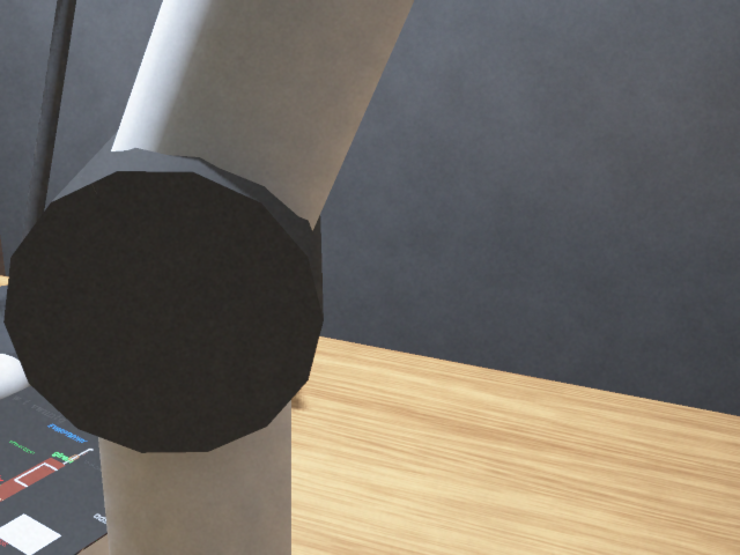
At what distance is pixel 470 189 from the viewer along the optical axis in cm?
87.9

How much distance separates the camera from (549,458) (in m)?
0.519

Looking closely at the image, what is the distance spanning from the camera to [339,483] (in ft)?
1.602

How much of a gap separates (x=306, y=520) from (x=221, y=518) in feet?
0.639

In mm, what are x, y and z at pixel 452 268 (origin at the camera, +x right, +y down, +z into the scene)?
(86, -9, 916)

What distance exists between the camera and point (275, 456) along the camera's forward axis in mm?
279

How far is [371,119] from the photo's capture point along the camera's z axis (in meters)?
0.890

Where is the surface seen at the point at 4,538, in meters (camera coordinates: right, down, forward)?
(-0.160, 0.114, 0.383)

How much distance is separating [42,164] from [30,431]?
0.714ft

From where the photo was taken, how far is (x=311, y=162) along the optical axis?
0.774 ft

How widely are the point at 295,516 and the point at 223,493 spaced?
20.2 centimetres

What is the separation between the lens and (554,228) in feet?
2.833

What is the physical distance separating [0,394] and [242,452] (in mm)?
304

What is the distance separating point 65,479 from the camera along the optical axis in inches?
16.73

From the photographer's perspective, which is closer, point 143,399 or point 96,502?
point 143,399

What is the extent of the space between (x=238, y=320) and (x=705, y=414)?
0.434 metres

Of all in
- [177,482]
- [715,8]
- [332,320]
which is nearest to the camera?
[177,482]

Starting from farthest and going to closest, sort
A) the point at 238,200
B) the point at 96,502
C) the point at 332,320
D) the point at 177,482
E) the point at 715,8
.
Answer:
the point at 332,320 → the point at 715,8 → the point at 96,502 → the point at 177,482 → the point at 238,200

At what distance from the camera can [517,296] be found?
2.958 ft

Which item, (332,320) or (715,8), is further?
(332,320)

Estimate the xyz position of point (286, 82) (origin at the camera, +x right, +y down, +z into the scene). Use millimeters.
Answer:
(-21, -49, 221)
